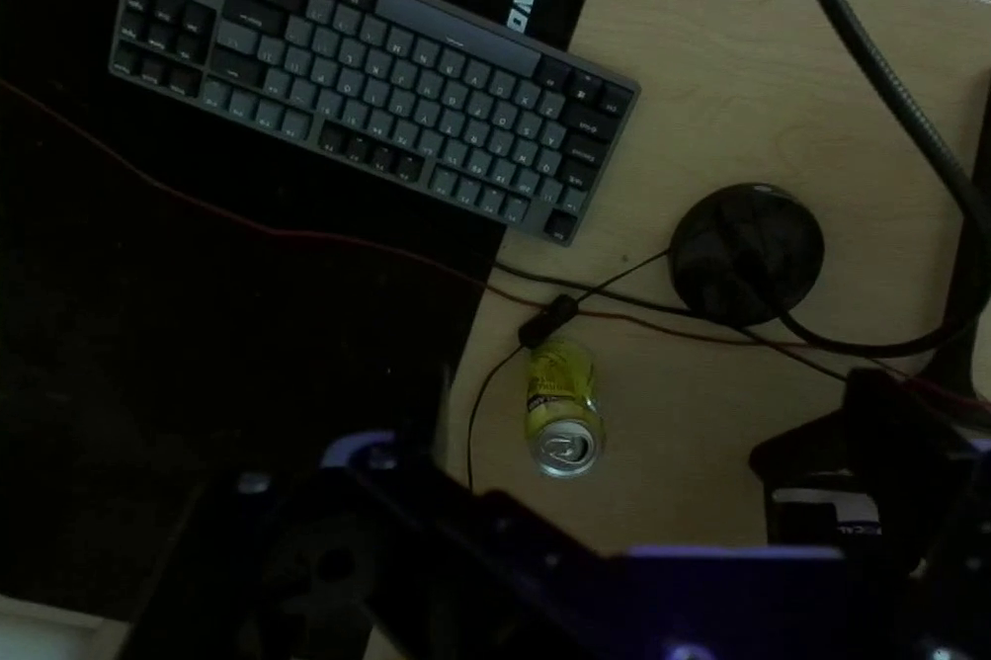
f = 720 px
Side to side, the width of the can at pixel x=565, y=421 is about 5.3 cm.
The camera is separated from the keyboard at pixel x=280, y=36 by 50.0 cm.
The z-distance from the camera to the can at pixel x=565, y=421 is 53.0 cm.
